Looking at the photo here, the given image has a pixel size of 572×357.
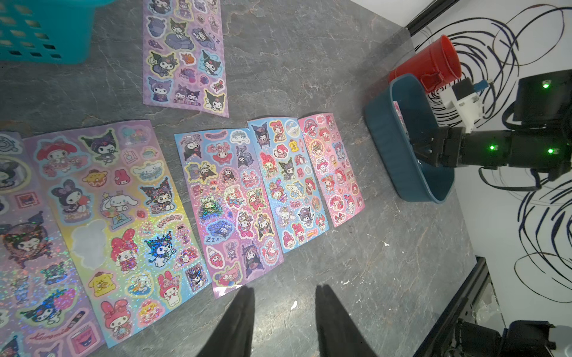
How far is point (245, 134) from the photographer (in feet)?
0.85

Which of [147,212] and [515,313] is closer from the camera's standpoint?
[147,212]

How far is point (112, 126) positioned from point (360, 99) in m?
0.41

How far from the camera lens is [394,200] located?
1.372ft

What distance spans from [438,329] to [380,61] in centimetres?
58.1

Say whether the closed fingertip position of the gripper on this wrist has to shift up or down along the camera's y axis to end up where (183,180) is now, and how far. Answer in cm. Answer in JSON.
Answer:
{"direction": "up", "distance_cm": 5.0}

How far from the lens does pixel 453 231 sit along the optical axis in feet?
1.79

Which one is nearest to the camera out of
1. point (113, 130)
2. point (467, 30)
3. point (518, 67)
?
point (113, 130)

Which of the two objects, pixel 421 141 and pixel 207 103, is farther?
pixel 421 141

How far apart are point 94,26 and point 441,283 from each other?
711mm

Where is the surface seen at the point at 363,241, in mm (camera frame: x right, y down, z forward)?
(138, 98, 344)

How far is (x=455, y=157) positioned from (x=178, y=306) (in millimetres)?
451

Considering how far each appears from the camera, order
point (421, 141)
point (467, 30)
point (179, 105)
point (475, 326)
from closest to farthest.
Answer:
point (179, 105), point (421, 141), point (475, 326), point (467, 30)

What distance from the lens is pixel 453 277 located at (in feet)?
1.63

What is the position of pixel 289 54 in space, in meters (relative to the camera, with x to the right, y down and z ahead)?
(0.009, -0.196, 0.331)

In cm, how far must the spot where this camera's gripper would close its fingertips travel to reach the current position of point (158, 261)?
14.5

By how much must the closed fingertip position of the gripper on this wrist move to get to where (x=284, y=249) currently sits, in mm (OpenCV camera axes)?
(1, 33, 164)

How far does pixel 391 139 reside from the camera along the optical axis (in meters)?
0.38

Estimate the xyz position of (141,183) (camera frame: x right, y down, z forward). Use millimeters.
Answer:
(-134, 3, 188)

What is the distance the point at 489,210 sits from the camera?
0.59 metres

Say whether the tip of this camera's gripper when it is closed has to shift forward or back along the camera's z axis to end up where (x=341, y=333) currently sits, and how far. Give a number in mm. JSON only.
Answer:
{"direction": "back", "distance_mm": 32}

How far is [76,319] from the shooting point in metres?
0.15

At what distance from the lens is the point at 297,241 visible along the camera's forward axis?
0.885 feet

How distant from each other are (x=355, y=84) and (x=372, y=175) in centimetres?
18.4

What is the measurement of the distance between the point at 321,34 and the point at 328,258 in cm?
38.6

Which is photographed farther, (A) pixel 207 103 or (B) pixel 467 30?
(B) pixel 467 30

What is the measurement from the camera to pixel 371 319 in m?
0.32
